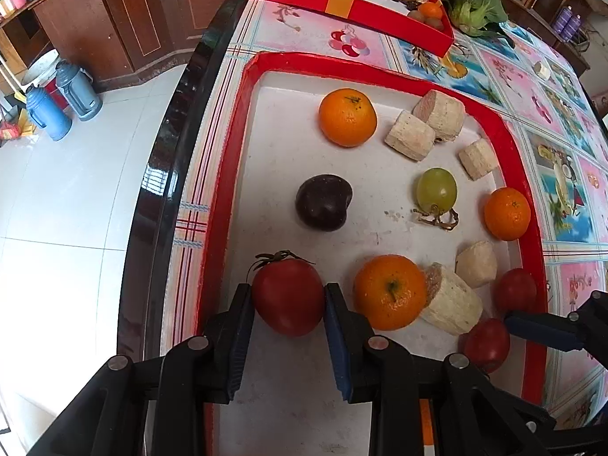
Input: Please tell me the depth of the red-rimmed tray as seen from the camera. I need it in centimetres. Leave out the unit.
Output: 13
Input: Work out how far the green grape is from the camera's viewpoint. I need it in centimetres. Leave out the unit.
Output: 14
Input: please estimate depth for the red tomato
I need it in centimetres. Leave out the unit.
Output: 11
Input: Let me know the depth of the dark plum. I need it in centimetres. Leave out the unit.
Output: 13
Input: Is the dark plum more than 1 cm in width?
Output: Yes
